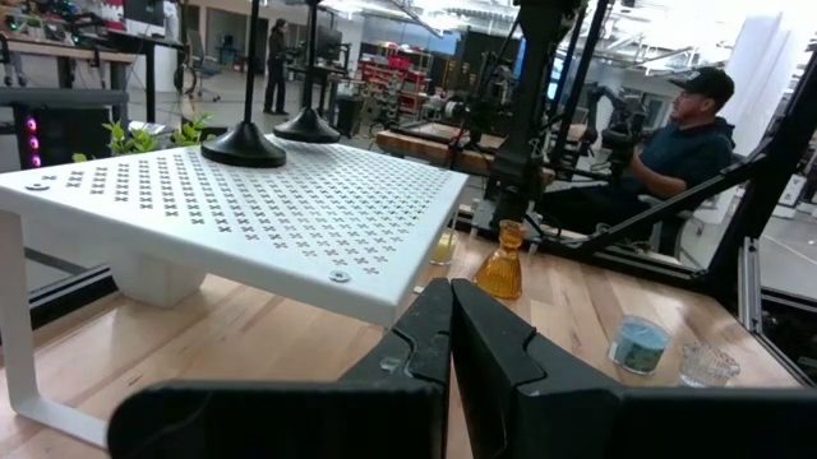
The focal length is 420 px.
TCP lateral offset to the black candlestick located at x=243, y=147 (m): left: 0.15
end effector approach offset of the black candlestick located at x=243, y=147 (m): 0.24
